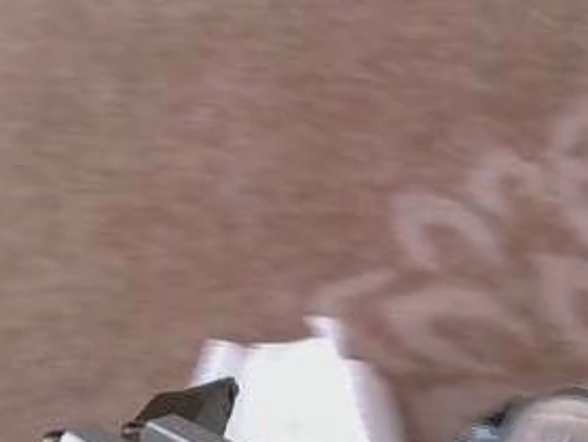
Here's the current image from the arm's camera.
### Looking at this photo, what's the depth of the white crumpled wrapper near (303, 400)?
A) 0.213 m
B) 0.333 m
B) 0.333 m

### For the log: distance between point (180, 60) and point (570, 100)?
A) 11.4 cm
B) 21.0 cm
B) 21.0 cm

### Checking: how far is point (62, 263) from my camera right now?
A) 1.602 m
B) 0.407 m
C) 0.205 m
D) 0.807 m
B) 0.407 m

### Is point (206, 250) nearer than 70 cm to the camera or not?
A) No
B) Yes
B) Yes

